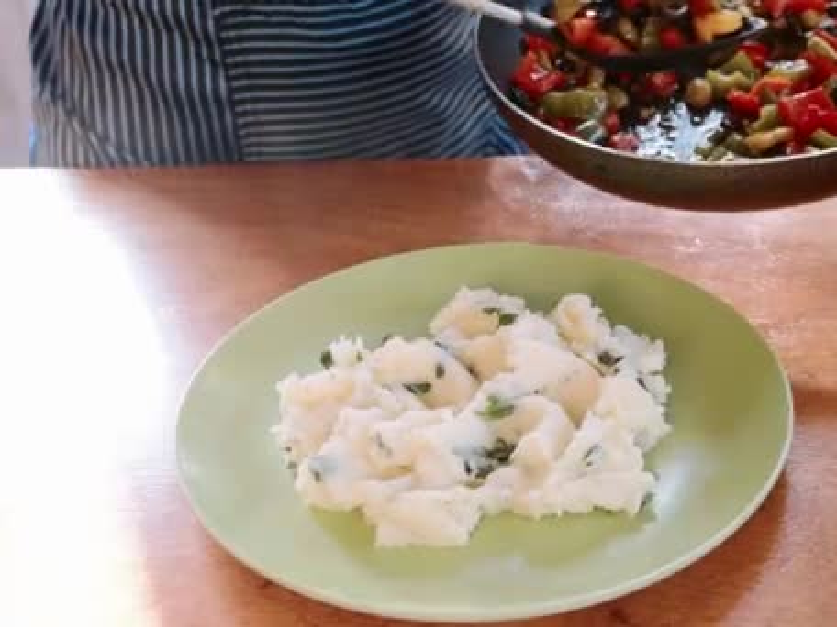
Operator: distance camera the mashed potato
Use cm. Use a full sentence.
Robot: The range from the camera to the mashed potato is 86cm.
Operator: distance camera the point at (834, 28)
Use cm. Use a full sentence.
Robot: The range from the camera to the point at (834, 28) is 112cm.
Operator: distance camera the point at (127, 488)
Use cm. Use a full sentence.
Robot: The range from the camera to the point at (127, 488) is 88cm.
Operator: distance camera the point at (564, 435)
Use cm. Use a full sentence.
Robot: The range from the camera to the point at (564, 435) is 86cm.
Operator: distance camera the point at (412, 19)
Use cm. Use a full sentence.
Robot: The range from the camera to the point at (412, 19) is 114cm.
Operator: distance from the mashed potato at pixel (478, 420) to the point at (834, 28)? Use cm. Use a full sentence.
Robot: The segment joining the mashed potato at pixel (478, 420) and the point at (834, 28) has a length of 38cm.
